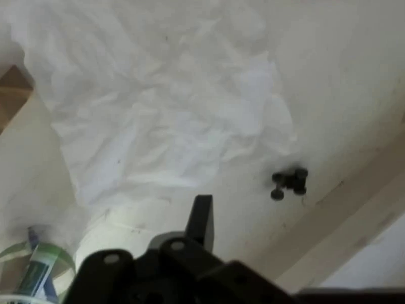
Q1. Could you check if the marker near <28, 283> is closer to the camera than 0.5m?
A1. yes

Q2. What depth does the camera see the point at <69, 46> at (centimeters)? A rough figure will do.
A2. roughly 29cm

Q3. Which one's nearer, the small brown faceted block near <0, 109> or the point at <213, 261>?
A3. the point at <213, 261>

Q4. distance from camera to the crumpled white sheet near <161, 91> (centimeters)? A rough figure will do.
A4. roughly 32cm

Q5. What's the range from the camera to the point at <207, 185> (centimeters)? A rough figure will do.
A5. roughly 36cm

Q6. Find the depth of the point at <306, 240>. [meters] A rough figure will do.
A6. roughly 0.41m

